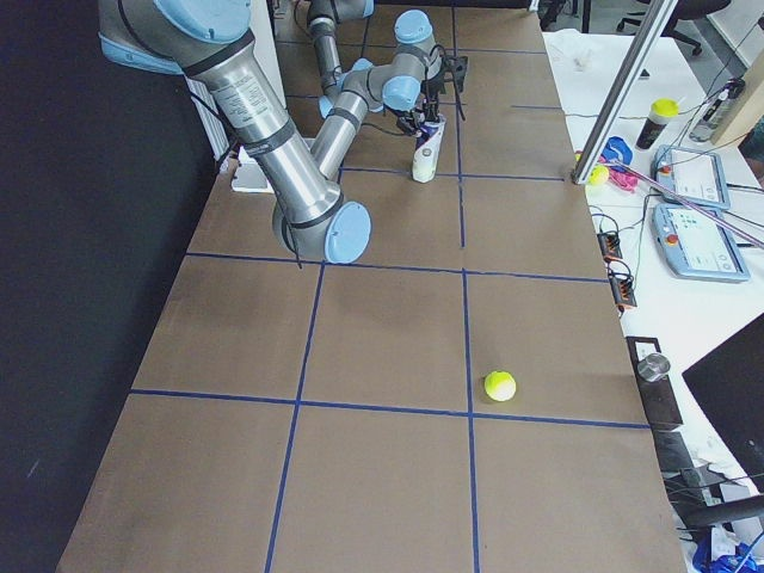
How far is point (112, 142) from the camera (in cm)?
101.2
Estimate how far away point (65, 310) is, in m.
0.919
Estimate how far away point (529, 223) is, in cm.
134.8
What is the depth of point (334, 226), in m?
0.780
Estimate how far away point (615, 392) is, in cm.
103.6
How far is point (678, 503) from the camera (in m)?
0.987
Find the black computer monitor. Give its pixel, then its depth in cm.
(731, 377), 87.4 cm
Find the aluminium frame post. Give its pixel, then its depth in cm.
(648, 39), 104.8 cm
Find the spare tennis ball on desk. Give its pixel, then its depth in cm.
(599, 176), 155.1 cm
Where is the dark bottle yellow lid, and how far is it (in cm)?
(663, 110), 156.4 cm
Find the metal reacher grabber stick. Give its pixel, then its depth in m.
(654, 184), 1.559 m
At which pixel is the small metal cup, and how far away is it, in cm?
(654, 367), 108.5 cm
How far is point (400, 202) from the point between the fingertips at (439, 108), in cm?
30.3
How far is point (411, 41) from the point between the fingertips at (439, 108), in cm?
31.5
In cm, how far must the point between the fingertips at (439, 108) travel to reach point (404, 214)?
32.1
